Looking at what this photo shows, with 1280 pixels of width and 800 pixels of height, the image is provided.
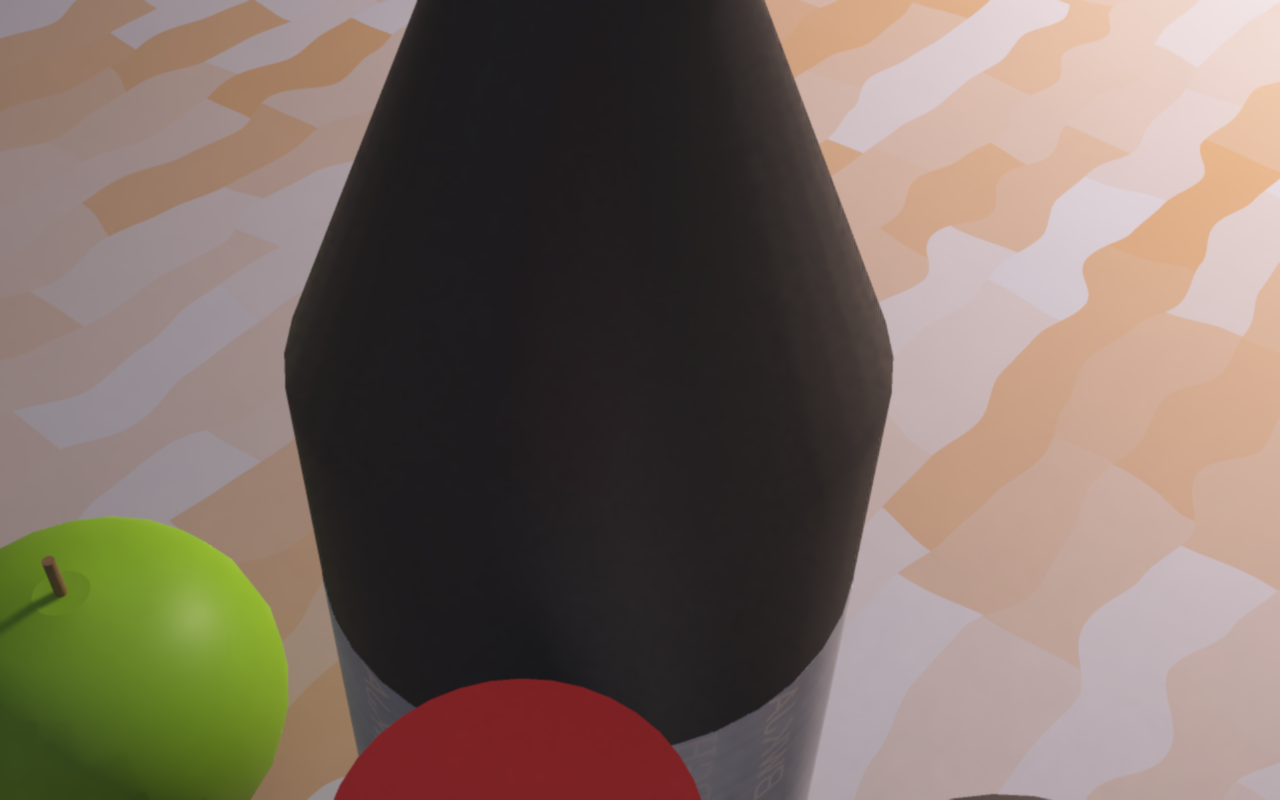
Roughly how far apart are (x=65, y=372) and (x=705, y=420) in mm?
343

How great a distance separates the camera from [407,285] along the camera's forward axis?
150mm

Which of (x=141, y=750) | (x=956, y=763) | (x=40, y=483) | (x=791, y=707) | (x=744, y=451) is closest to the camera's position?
(x=744, y=451)

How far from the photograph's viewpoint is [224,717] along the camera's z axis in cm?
29.5

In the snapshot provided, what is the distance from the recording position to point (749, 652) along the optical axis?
0.573 ft

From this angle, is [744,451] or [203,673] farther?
[203,673]

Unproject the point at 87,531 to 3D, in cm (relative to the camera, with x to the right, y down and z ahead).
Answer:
(-11.8, 2.8, 30.8)

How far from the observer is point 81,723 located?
11.00 inches

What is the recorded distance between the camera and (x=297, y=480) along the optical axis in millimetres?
413

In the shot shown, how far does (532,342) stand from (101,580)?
184 mm

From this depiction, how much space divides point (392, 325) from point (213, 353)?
1.036 feet

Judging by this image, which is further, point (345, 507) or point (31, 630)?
point (31, 630)

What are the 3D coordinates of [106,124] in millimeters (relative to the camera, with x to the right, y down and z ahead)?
(-198, -102, 537)

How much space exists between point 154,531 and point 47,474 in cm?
11.8

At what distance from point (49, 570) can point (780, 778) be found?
0.16 metres

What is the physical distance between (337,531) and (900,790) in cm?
21.5

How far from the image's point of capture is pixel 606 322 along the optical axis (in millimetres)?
145

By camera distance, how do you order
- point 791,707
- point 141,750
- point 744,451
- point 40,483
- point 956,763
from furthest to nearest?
point 40,483
point 956,763
point 141,750
point 791,707
point 744,451

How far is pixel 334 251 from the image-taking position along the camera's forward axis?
0.16 meters

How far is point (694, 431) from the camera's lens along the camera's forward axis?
0.496 feet

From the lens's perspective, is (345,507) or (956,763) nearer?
(345,507)

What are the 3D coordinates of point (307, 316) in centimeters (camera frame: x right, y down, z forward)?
(-3.9, -1.0, 17.0)

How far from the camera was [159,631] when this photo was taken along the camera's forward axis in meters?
0.29
